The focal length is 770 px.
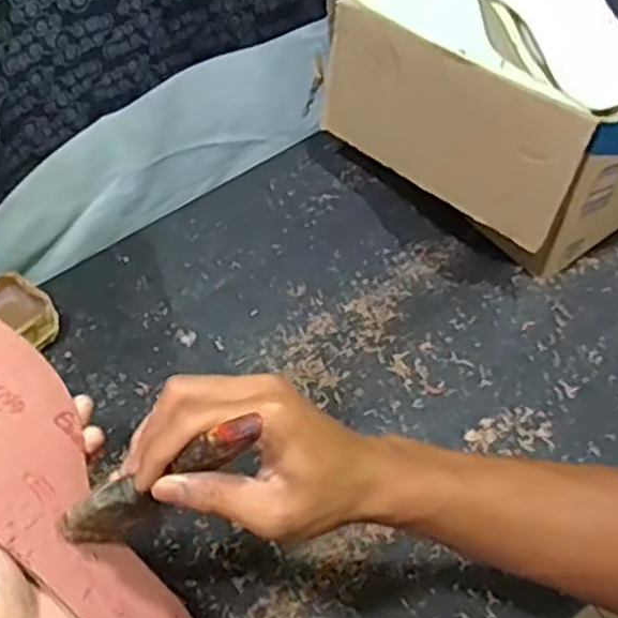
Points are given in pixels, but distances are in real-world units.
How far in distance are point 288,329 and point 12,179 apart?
0.344m

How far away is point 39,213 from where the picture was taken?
83.8cm

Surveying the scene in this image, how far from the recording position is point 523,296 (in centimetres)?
66.9

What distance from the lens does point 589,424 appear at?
0.605 m

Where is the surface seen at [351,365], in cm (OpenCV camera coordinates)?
(3.4, 4.8, 64.4)

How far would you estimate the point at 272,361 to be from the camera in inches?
26.09

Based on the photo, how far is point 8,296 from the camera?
2.103ft

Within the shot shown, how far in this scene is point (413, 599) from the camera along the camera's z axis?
1.735 ft

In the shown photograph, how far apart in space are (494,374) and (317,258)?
18.8cm

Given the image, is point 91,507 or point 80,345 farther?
point 80,345

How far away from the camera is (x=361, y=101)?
0.654 m

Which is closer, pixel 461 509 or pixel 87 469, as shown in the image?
pixel 461 509

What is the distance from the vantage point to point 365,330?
67.5 cm

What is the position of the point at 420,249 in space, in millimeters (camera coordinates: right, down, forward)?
(102, -55, 738)

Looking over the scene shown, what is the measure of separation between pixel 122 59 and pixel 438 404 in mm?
495

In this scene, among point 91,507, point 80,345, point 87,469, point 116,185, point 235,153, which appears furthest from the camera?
point 235,153

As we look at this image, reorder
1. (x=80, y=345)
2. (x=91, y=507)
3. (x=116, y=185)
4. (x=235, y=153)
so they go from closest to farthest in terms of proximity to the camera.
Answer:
(x=91, y=507)
(x=80, y=345)
(x=116, y=185)
(x=235, y=153)

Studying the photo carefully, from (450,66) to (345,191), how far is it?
0.180 metres

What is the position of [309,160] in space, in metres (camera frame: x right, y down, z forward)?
(-0.002, -0.144, 0.759)

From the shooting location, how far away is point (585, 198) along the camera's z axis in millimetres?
601

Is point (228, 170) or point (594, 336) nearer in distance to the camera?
point (594, 336)

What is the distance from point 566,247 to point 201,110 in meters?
0.502

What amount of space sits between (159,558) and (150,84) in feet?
1.789
